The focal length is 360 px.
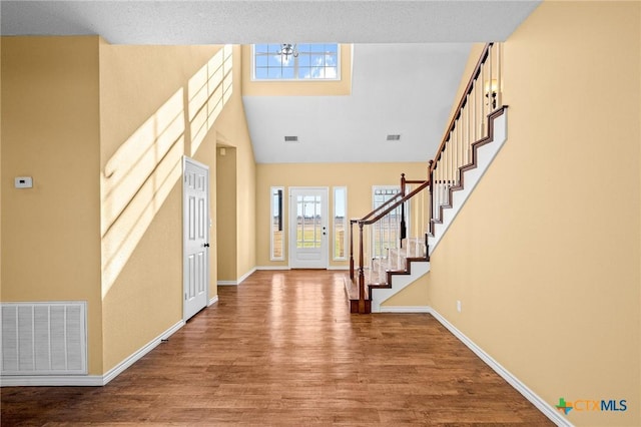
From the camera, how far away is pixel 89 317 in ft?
9.39

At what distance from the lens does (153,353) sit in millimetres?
3502

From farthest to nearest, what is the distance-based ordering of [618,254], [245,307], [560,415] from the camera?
[245,307] → [560,415] → [618,254]

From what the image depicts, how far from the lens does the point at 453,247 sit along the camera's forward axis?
4.02 meters

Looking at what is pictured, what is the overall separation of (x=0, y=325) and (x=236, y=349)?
1.90 metres

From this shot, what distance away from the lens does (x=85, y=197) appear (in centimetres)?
285

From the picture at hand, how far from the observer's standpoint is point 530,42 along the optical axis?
2.61 m

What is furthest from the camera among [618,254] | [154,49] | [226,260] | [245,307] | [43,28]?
[226,260]

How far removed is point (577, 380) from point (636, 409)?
39 centimetres

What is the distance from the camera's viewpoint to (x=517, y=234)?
271cm

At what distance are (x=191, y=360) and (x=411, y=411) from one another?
79.2 inches

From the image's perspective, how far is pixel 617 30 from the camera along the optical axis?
181 cm

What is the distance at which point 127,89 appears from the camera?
3211 mm

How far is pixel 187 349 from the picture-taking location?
360cm

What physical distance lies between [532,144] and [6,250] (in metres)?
4.05

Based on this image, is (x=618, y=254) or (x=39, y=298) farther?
(x=39, y=298)

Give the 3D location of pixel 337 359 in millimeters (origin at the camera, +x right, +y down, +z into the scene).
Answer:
(151, 1335, 3295)

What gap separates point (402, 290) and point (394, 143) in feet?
14.1

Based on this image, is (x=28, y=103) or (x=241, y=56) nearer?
(x=28, y=103)

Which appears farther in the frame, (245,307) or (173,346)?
(245,307)

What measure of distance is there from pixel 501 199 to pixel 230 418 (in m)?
2.61

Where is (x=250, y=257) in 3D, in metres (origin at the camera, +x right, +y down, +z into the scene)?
(-1.60, 1.00, 8.25)

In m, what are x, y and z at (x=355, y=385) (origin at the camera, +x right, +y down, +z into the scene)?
(0.27, 1.33, 2.79)
